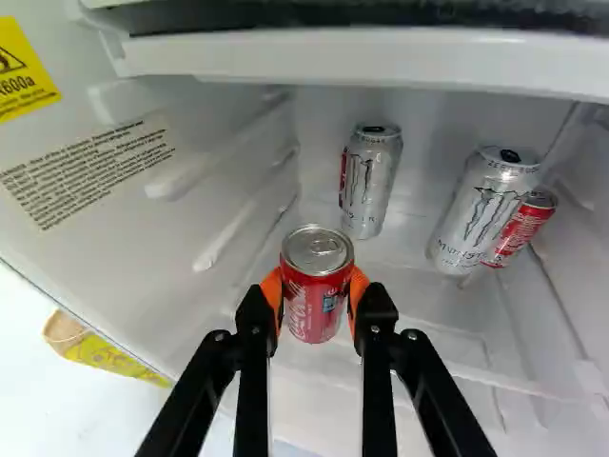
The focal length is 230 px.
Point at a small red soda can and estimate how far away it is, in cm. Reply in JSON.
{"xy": [316, 287], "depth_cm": 14.8}
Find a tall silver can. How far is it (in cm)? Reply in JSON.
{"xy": [370, 184], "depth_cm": 27.7}
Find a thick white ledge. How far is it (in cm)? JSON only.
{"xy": [381, 59], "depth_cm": 9.0}
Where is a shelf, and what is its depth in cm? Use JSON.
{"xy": [447, 347], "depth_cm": 37.9}
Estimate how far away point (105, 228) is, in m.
0.13
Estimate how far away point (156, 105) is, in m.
0.15
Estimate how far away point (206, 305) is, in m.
0.24
